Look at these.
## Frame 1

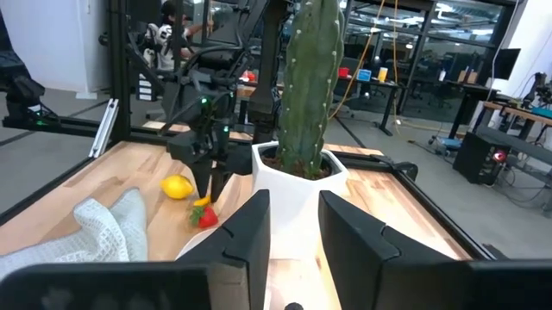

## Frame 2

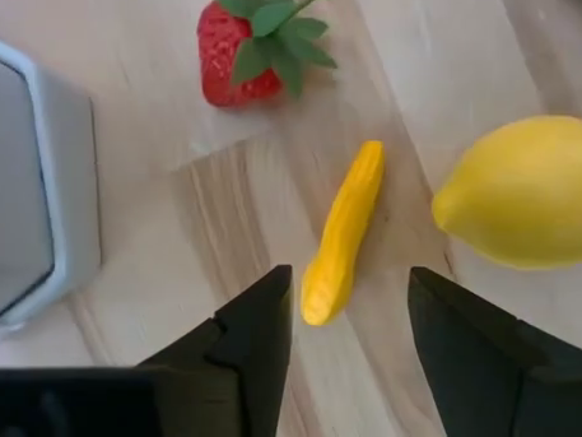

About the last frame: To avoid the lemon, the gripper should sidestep left.
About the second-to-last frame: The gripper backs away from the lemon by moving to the right.
